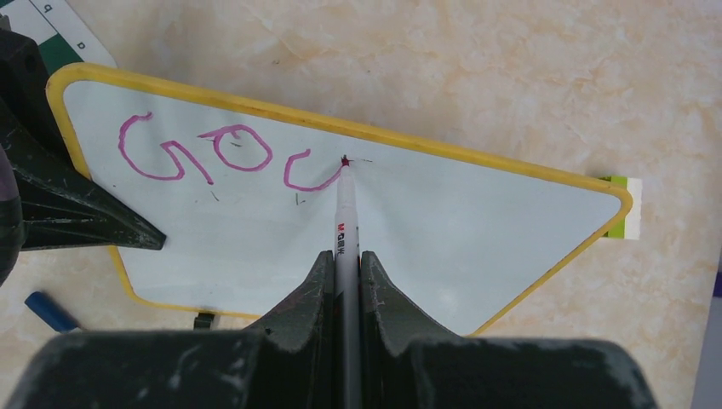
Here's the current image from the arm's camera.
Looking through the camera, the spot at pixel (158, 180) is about 19.6 centimeters away.
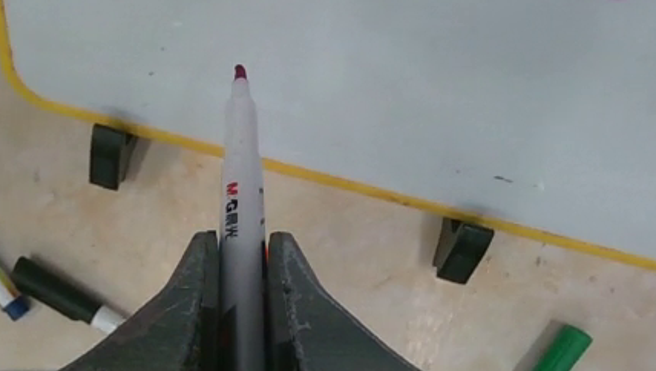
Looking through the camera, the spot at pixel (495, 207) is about 27.5 centimeters away.
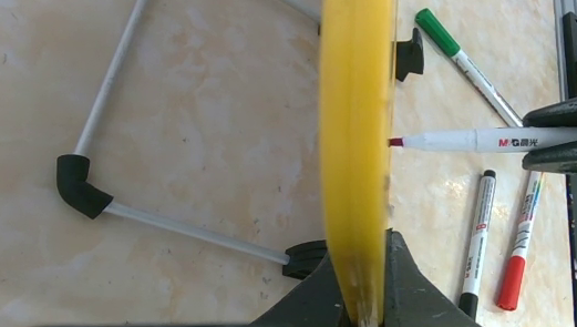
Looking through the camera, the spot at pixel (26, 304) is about 18.1 centimeters away.
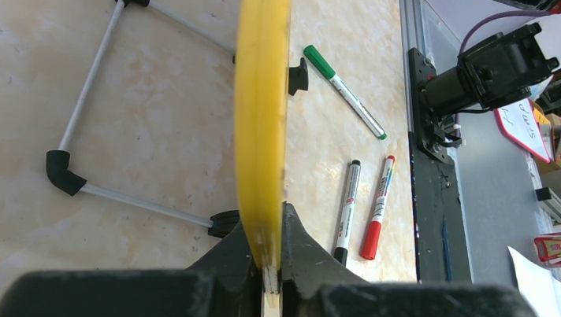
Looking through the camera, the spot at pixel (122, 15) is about 23.6 centimeters away.
